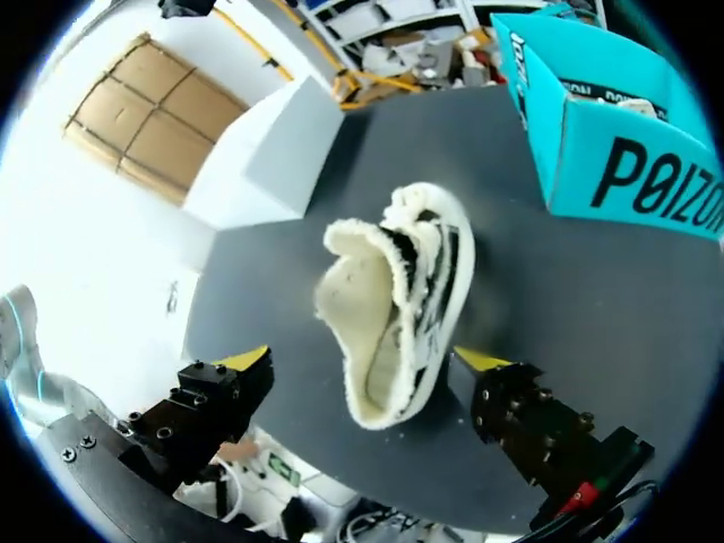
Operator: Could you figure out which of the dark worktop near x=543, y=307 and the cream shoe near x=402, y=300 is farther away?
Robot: dark worktop
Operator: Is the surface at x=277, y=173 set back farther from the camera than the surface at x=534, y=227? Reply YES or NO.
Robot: YES
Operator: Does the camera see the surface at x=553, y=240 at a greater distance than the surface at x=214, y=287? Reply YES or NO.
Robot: NO
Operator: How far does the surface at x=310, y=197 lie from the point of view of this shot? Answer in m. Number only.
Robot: 0.418
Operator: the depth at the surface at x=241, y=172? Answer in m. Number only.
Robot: 0.298
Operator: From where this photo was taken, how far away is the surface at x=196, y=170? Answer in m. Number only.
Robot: 1.028
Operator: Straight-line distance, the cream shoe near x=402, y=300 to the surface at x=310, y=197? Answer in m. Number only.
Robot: 0.337
